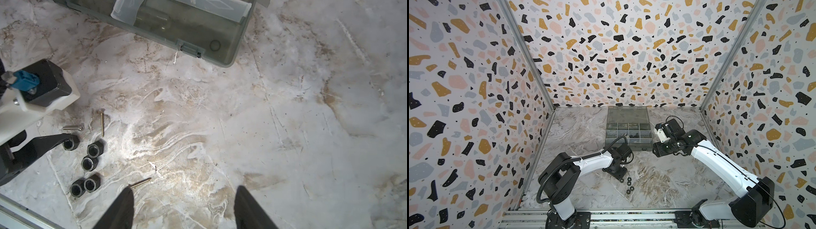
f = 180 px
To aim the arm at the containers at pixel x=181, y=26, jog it 0.1 centimetres left and 5.2 centimetres up.
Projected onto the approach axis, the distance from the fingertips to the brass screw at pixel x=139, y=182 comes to 12.7 centimetres.
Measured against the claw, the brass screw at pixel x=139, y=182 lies left.
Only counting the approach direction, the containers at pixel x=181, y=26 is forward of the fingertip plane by 21.5 centimetres.
